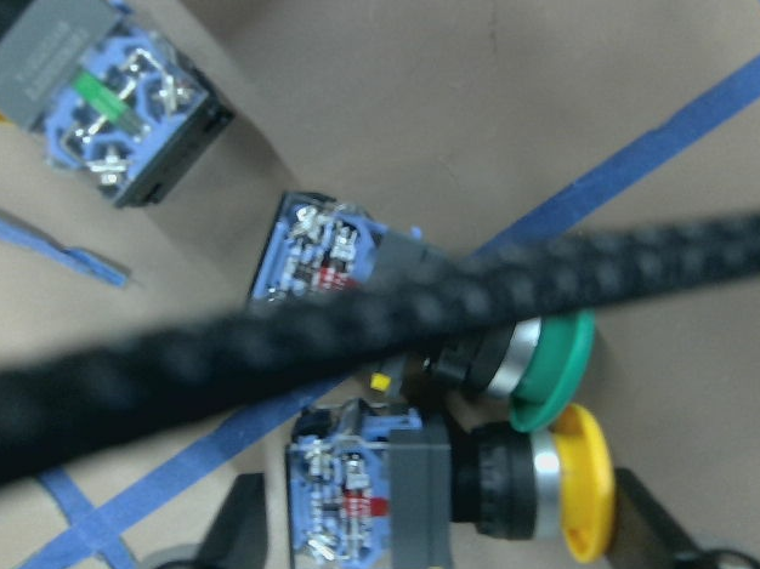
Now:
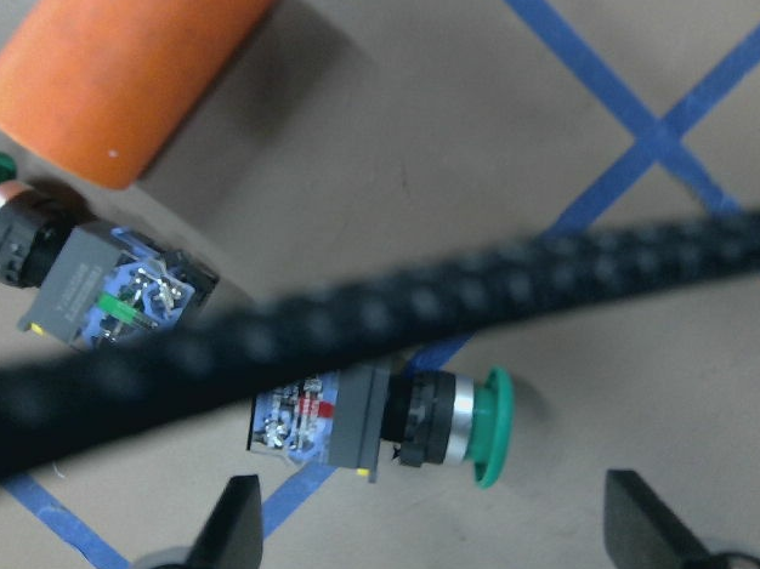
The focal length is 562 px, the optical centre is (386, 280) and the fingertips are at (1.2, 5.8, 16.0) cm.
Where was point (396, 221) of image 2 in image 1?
[472, 87]
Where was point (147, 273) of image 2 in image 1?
[149, 56]
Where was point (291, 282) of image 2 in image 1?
[330, 136]
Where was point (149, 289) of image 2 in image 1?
[148, 81]
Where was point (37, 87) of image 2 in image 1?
out of view
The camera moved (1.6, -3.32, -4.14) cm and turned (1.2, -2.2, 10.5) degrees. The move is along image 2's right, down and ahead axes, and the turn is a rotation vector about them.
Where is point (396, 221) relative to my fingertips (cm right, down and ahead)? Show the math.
Match in image 1: (472, 87)
Lens distortion: small
Corrected for the turn = (472, 87) rotated by (-1.2, 2.2, -10.5) degrees = (458, 85)
Shift in y = 85 − 221 = -136 px
Pixels from centre = 85 − 280 = -195 px
Depth = (focal length × move down − pixels from centre × move ahead) ÷ shift = (562 × (-3.32) − (-195) × (-4.14)) ÷ (-136) = (-1865.84 − 807.3) ÷ (-136) = -2673.14 ÷ (-136) = 19.7 cm
Right of the camera = (x − centre x) × depth ÷ focal length = (396 − 386) × 19.7 ÷ 562 = 0.4 cm
Down from the camera = (y − centre y) × depth ÷ focal length = (221 − 280) × 19.7 ÷ 562 = -2.1 cm
Offset = (right, down, depth) − fingertips = (0.4, -2.1, 19.7) − (1.2, 5.8, 16.0) = (-0.8, -7.9, 3.7) cm
Between the fingers? no
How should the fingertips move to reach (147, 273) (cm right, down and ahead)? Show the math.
Match in image 1: (149, 56)
Lens distortion: small
Corrected for the turn = (149, 56) rotated by (-1.2, 2.2, -10.5) degrees = (141, 117)
Shift in y = 117 − 273 = -156 px
Pixels from centre = 117 − 280 = -163 px
Depth = (focal length × move down − pixels from centre × move ahead) ÷ shift = (562 × (-3.32) − (-163) × (-4.14)) ÷ (-156) = (-1865.84 − 674.82) ÷ (-156) = -2540.66 ÷ (-156) = 16.3 cm
Right of the camera = (x − centre x) × depth ÷ focal length = (147 − 386) × 16.3 ÷ 562 = -6.9 cm
Down from the camera = (y − centre y) × depth ÷ focal length = (273 − 280) × 16.3 ÷ 562 = -0.2 cm
Offset = (right, down, depth) − fingertips = (-6.9, -0.2, 16.3) − (1.2, 5.8, 16.0) = (-8.1, -6.0, 0.3) cm
Between the fingers? no
